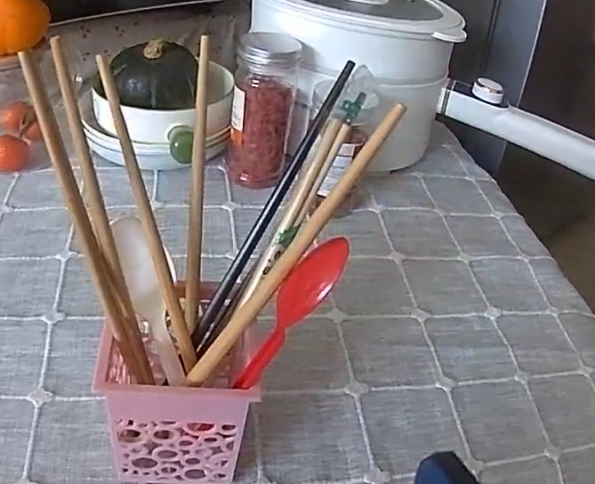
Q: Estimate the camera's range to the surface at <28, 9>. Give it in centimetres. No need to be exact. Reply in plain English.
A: Around 43 cm.
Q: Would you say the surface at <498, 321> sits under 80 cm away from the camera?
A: yes
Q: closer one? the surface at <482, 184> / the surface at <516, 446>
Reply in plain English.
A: Should be the surface at <516, 446>.
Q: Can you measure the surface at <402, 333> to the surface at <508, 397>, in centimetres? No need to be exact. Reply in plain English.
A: ~10 cm
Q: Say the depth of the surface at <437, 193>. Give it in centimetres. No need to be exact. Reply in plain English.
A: That's 58 cm.
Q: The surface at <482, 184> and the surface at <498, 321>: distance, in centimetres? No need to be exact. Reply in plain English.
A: Somewhere around 22 cm.
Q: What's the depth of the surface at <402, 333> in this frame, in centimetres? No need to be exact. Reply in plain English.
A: Estimated at 42 cm.
